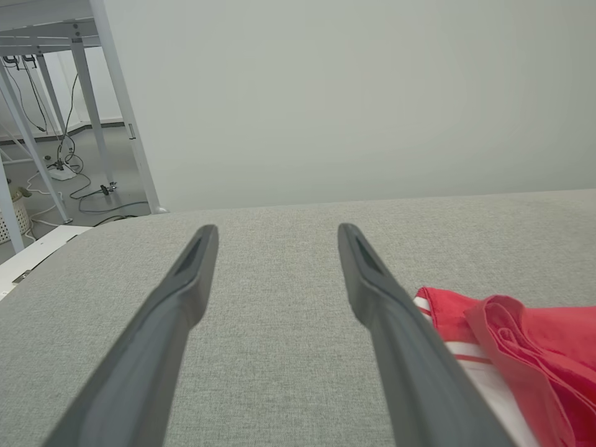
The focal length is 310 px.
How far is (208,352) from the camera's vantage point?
0.25 m

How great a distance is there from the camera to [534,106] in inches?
24.06

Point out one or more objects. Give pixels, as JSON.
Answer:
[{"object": "garment", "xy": [570, 354]}]

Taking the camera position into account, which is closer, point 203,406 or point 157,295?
point 157,295

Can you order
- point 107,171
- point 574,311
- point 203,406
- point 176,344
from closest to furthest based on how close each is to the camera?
point 176,344 < point 203,406 < point 574,311 < point 107,171

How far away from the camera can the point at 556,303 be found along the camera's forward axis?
28.0cm

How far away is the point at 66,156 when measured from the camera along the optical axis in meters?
1.96

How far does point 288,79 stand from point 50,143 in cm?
268.4

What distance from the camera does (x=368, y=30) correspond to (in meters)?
0.54

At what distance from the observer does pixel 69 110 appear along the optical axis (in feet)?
7.89

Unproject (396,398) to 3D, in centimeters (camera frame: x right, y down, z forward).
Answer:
(2.0, 3.7, 6.6)

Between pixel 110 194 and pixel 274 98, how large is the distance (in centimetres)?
126.2

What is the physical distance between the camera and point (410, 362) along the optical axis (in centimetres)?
6.5

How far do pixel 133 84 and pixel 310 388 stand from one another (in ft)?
2.13

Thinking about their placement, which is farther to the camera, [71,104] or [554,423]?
[71,104]

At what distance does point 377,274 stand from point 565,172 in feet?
2.70

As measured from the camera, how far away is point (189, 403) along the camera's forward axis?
213 millimetres

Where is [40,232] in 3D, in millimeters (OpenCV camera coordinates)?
(-1086, 40, 1154)
